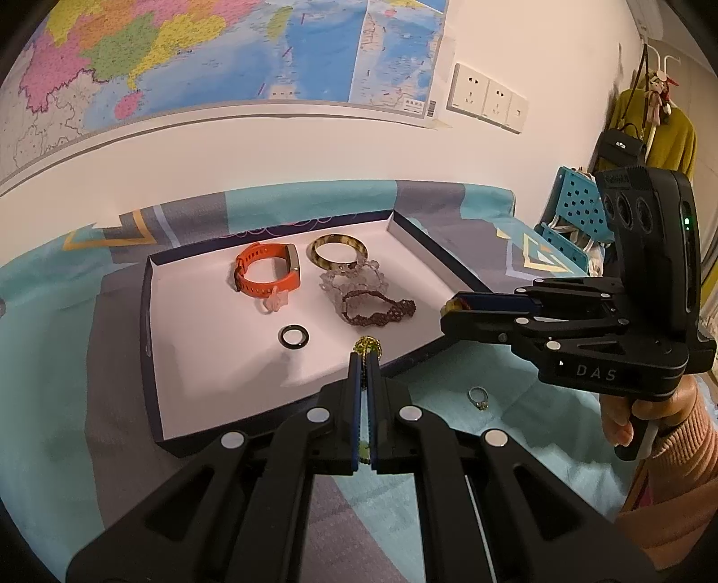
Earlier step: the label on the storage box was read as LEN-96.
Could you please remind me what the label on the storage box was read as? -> LEN-96
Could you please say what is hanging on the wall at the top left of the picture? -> A colourful map
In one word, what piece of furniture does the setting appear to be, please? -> Bed
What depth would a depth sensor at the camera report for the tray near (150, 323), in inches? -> approx. 6.6 in
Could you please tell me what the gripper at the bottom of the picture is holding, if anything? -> It is holding a small gold-coloured piece that looks like a ring or other jewellery.
